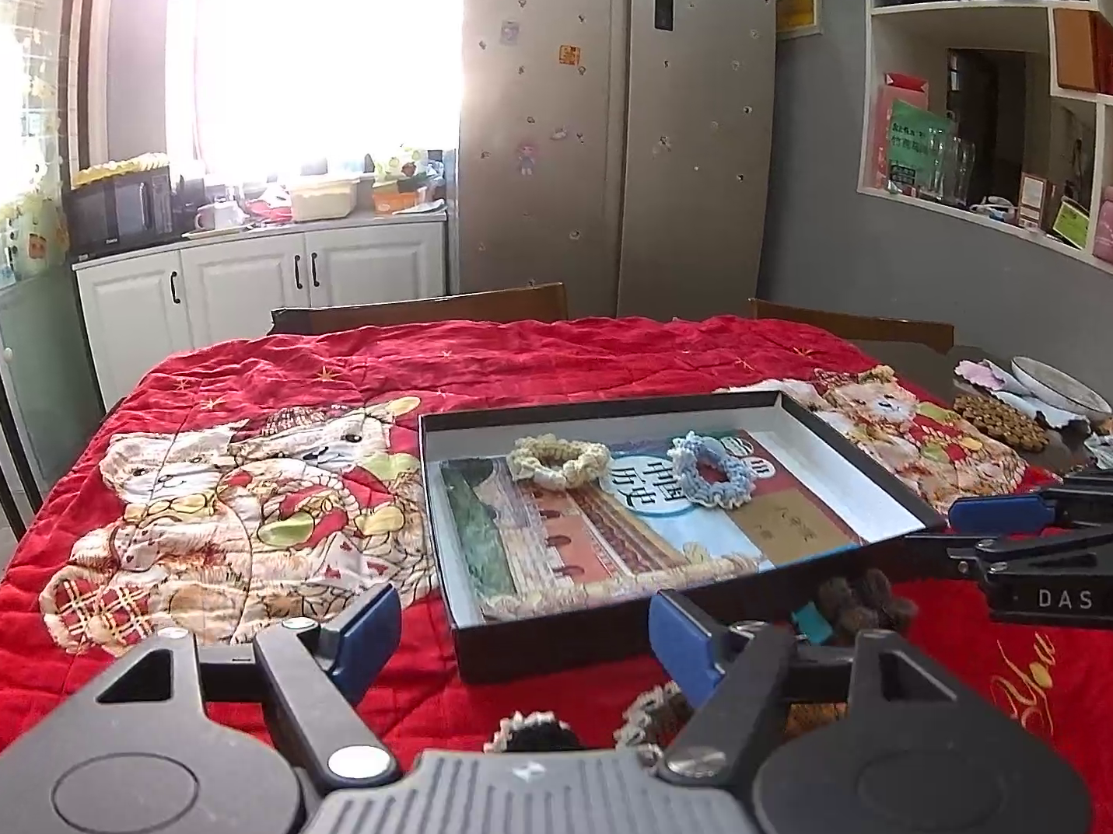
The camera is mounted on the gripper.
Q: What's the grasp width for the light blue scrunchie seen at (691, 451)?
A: Close to 2.6 inches.
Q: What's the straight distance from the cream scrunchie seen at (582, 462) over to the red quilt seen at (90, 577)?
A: Looks like 13.5 inches.
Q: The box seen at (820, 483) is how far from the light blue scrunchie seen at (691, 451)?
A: approx 4.5 inches
